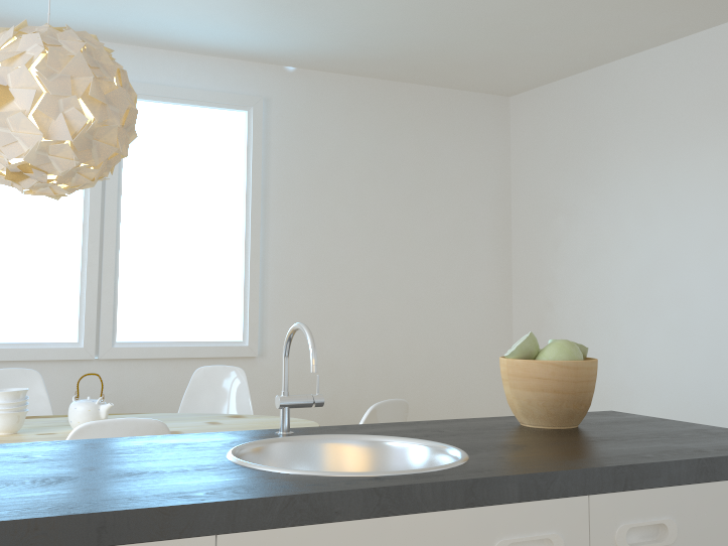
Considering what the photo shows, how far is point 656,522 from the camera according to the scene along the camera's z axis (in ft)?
4.84

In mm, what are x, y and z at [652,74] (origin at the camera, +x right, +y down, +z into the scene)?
(1668, -1148, 5114)

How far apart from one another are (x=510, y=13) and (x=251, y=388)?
261 cm

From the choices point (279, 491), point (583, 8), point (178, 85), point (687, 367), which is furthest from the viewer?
point (178, 85)

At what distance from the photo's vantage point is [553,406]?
1843mm

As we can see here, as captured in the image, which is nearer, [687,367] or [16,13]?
[16,13]

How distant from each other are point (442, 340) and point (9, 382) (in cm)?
286

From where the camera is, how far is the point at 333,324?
18.5 ft

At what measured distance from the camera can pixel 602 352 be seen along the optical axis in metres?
5.47

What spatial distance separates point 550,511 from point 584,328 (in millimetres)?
4367

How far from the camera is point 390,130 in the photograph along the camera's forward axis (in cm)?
586

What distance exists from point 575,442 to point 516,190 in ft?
15.4

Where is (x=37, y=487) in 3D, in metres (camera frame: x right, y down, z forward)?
(-0.44, 0.29, 1.22)

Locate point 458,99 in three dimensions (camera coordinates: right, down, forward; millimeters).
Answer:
(656, -1203, 6121)

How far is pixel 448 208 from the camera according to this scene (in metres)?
6.05

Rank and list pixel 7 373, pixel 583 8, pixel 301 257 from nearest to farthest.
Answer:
pixel 7 373, pixel 583 8, pixel 301 257

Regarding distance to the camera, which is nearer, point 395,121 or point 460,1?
point 460,1

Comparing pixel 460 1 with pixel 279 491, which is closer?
pixel 279 491

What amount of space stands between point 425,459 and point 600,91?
435cm

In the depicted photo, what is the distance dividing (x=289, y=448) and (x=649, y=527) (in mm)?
633

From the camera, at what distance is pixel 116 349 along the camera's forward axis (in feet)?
16.3

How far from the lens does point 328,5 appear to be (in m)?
4.39

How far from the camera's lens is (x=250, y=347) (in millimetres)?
5322
